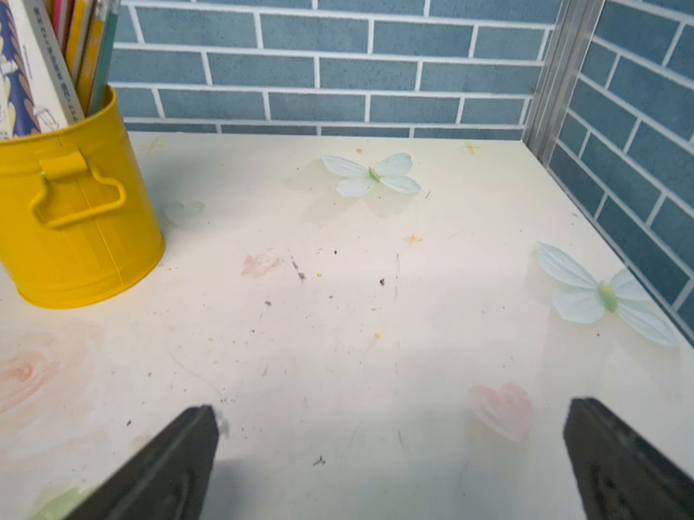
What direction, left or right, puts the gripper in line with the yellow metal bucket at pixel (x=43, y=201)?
The side of the gripper that the yellow metal bucket at pixel (x=43, y=201) is on is the left.
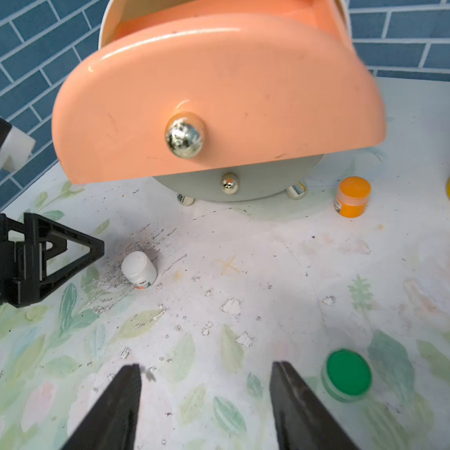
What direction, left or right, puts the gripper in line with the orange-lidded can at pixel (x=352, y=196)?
The side of the gripper that the orange-lidded can at pixel (x=352, y=196) is on is the right.
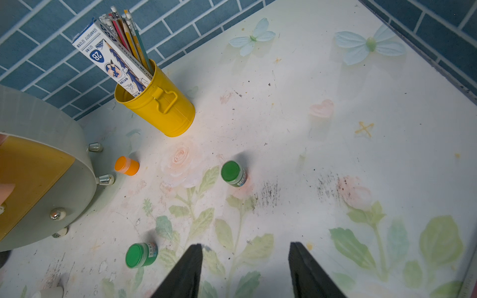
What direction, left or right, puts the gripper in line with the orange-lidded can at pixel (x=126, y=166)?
The side of the gripper that the orange-lidded can at pixel (x=126, y=166) is on is the left.
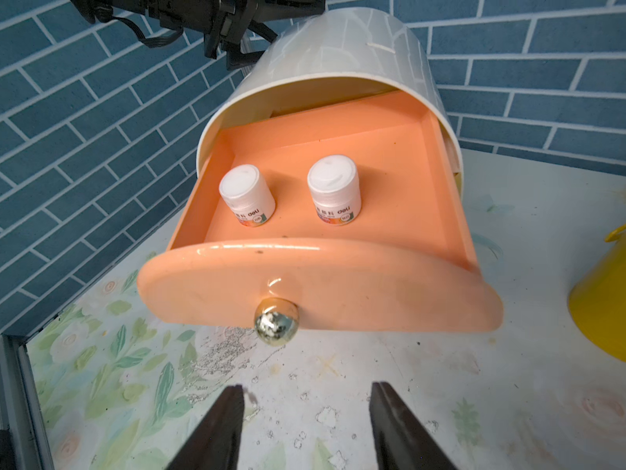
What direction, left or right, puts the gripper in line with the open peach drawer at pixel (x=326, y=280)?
The side of the gripper that the open peach drawer at pixel (x=326, y=280) is on is the right.
